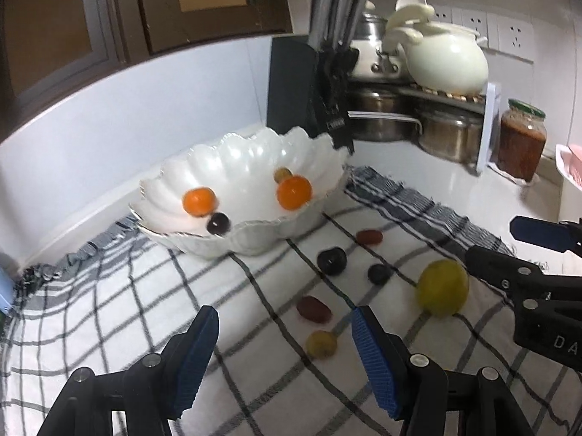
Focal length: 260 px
The camera sees the large yellow-green fruit at a depth of 175 millimetres.
A string stretched from the checked cloth @ x=119, y=294 to the white scalloped bowl @ x=242, y=164 would measure 280 millimetres.
Between the checked cloth and the yellowish grape, the lens is nearest to the yellowish grape.
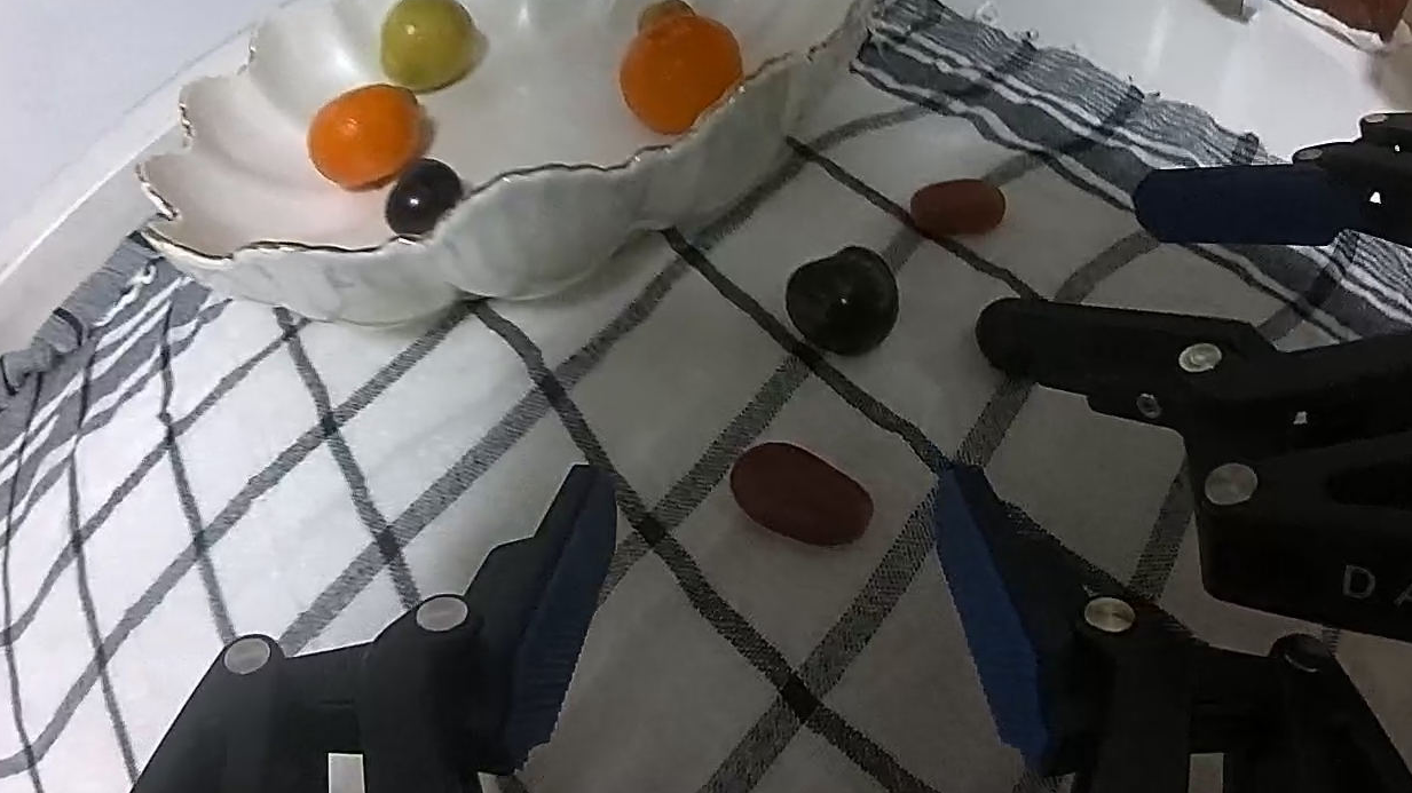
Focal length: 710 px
The camera sees the red date at a depth of 147 millimetres.
